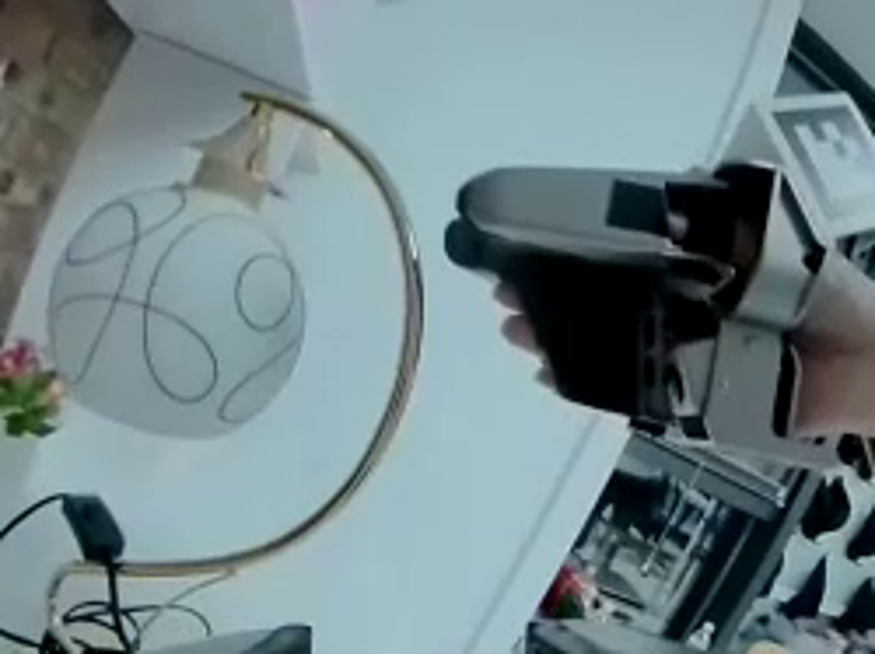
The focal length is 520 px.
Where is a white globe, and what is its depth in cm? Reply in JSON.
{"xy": [176, 299], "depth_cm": 20.6}
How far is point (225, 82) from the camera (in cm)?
51.7
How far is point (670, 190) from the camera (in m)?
0.187
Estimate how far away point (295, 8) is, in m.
0.343
